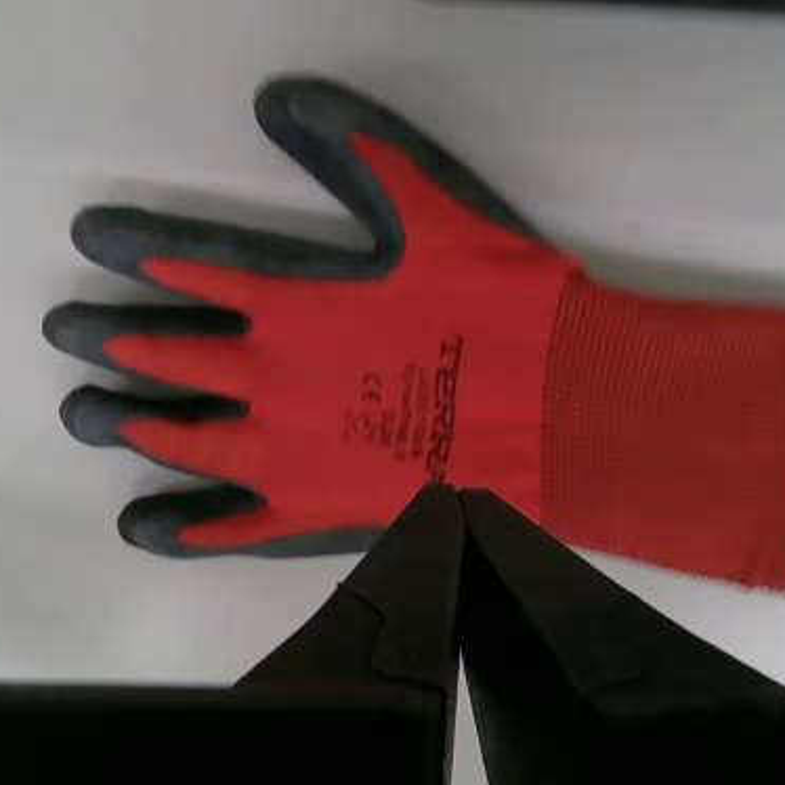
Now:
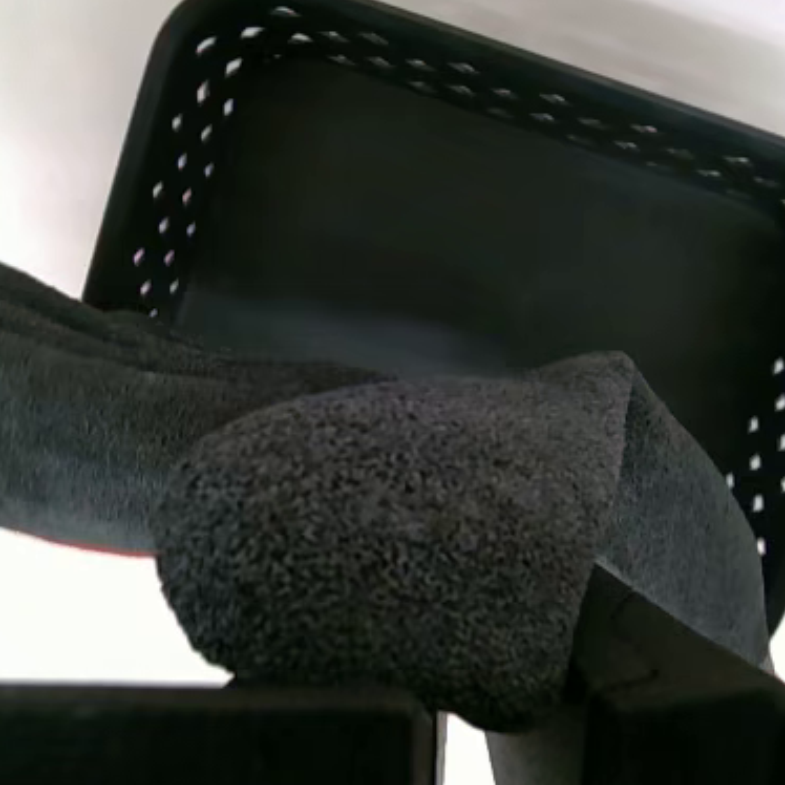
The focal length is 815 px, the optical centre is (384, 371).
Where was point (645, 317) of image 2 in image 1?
out of view
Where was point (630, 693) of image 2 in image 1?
on the gripper
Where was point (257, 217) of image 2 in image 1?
out of view
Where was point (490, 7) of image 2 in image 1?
out of view
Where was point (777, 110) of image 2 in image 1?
out of view
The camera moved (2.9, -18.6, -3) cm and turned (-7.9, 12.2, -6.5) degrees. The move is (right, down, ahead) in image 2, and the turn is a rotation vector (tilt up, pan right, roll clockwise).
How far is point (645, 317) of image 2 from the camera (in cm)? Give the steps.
In image 1: out of view, so can't triangulate
Estimated depth ~ 23.4 cm
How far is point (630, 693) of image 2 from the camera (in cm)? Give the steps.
In image 1: it moves with the camera, so can't triangulate
Estimated depth ~ 5.5 cm
